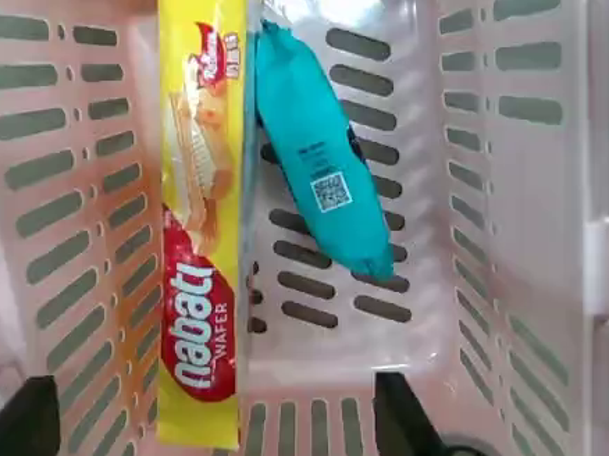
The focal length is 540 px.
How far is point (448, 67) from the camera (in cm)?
24.4
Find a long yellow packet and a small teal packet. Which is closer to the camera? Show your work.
Long yellow packet: pixel (200, 298), depth ≈ 20.9 cm
Small teal packet: pixel (314, 170), depth ≈ 24.4 cm
Depths: 20.9 < 24.4
Answer: long yellow packet
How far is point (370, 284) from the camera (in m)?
0.30
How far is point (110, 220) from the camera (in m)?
0.24
